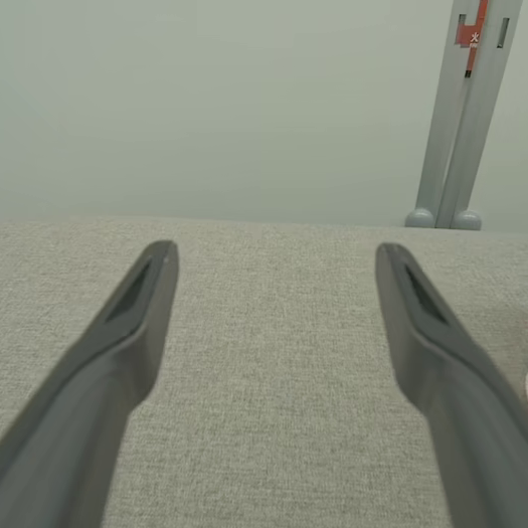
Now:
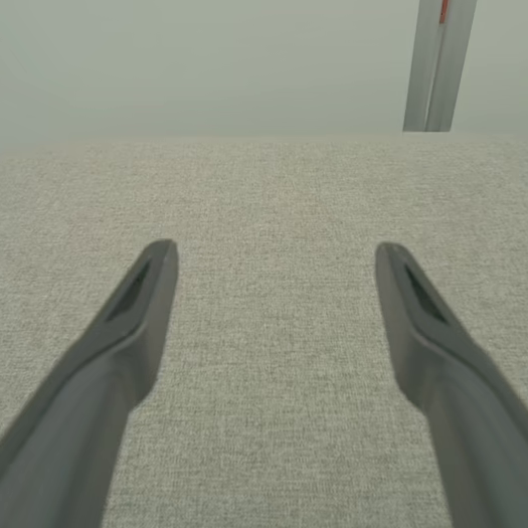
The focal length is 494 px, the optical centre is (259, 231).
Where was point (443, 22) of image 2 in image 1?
[464, 97]
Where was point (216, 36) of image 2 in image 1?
[216, 98]
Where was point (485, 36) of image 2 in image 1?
[510, 114]
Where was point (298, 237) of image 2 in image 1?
[281, 407]
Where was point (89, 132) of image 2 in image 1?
[73, 188]
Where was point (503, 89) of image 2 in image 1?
[527, 170]
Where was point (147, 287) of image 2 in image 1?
on the gripper
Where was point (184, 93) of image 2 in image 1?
[179, 154]
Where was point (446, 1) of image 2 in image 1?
[469, 75]
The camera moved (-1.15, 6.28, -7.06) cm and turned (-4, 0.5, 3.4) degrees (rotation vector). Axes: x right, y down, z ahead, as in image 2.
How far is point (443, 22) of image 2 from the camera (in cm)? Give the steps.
In image 1: (464, 97)
Lens distortion: small
With the camera's turn undone = (464, 97) rotated by (4, -0.5, -3.4) degrees = (454, 48)
Disparity in y = 48 − 22 = 26 px
Pixels from centre = 48 − 231 = -183 px
Depth = (focal length × move down − pixels from centre × move ahead) ÷ disparity = (494 × 6.28 − (-183) × (-7.06)) ÷ 26 = (3102.32 − 1291.98) ÷ 26 = 1810.34 ÷ 26 = 69.6 cm
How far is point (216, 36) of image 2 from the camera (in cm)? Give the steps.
In image 1: (216, 98)
Lens distortion: small
With the camera's turn undone = (216, 98) rotated by (4, -0.5, -3.4) degrees = (202, 63)
Disparity in y = 63 − 36 = 27 px
Pixels from centre = 63 − 231 = -168 px
Depth = (focal length × move down − pixels from centre × move ahead) ÷ disparity = (494 × 6.28 − (-168) × (-7.06)) ÷ 27 = (3102.32 − 1186.08) ÷ 27 = 1916.24 ÷ 27 = 71.0 cm
